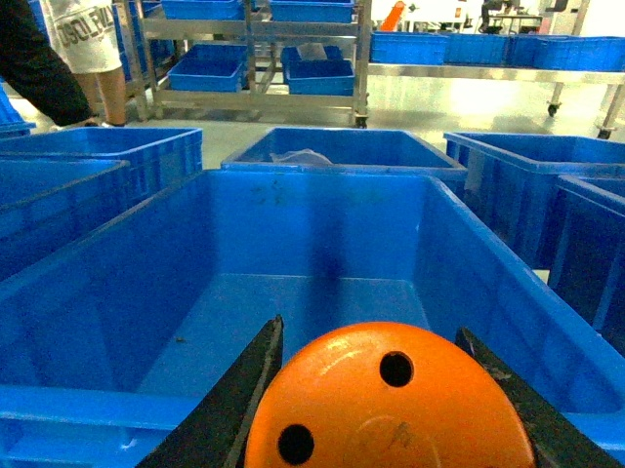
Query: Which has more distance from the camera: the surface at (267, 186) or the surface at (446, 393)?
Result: The surface at (267, 186), by depth.
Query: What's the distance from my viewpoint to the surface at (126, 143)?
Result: It's about 99.2 centimeters away.
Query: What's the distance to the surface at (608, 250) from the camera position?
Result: The camera is 43.8 centimeters from the surface at (608, 250).
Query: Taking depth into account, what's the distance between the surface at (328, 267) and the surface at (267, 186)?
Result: roughly 14.5 centimeters
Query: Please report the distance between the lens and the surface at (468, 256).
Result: 33.8 centimeters.
